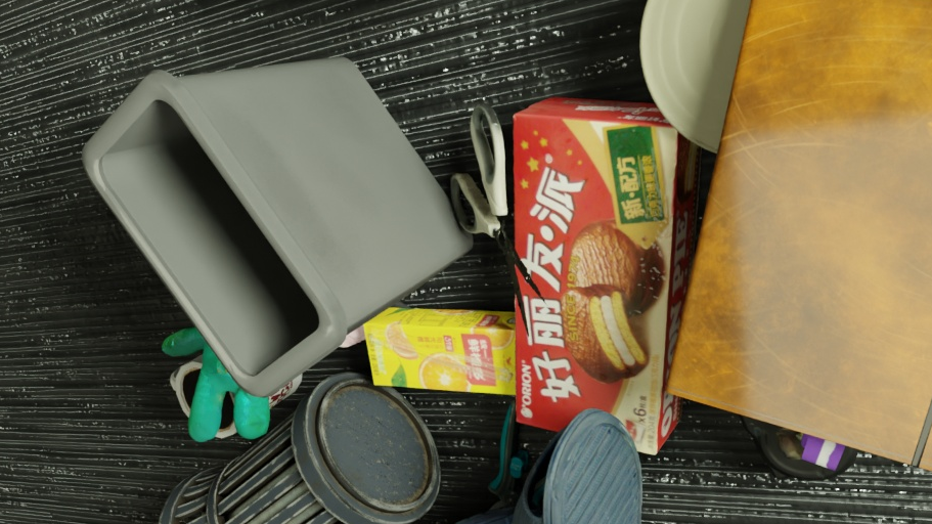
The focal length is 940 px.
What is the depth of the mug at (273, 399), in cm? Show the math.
Edge pixels: (171, 374), (291, 394)
Actual size parallel to the image plane ≈ 11.3 cm
Size in the image = √((291 - 171)² + (394 - 374)²) = 122 px
Distance from the camera = focal length · actual size / size in the image = 940 · 11.3 / 122 = 87.1 cm
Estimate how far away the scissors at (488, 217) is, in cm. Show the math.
Edge pixels: (473, 107), (531, 337)
Actual size parallel to the image plane ≈ 16.5 cm
Size in the image = √((531 - 473)² + (337 - 107)²) = 237 px
Distance from the camera = focal length · actual size / size in the image = 940 · 16.5 / 237 = 65.4 cm
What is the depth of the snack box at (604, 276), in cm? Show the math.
Edge pixels: (642, 102), (642, 453)
Actual size parallel to the image plane ≈ 24.5 cm
Size in the image = 453 - 102 = 351 px
Distance from the camera = focal length · actual size / size in the image = 940 · 24.5 / 351 = 65.6 cm
